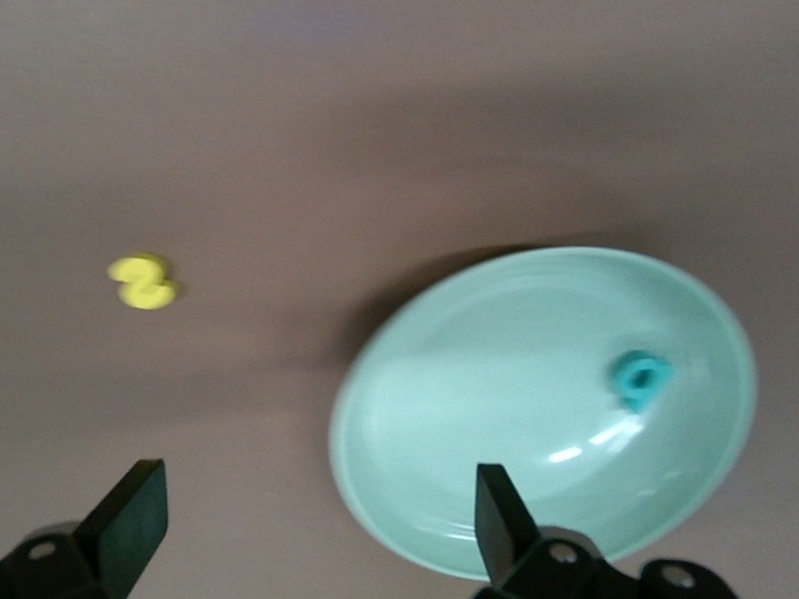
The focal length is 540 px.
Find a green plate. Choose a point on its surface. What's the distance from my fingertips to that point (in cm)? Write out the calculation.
Where the fingertips would meet: pixel (325, 475), depth ≈ 16.4 cm
Green plate: pixel (468, 418), depth ≈ 27.7 cm
Forward = object depth - fingertip depth = 27.7 - 16.4 = 11.3 cm
Right of the fingertips ≈ 6.7 cm
Down from the fingertips ≈ 1.2 cm
Straight-line distance = √(forward² + right² + down²) = √(11.3² + 6.7² + 1.2²) = 13.2 cm
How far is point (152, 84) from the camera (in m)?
0.208
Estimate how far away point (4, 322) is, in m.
0.249
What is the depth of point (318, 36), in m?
0.203
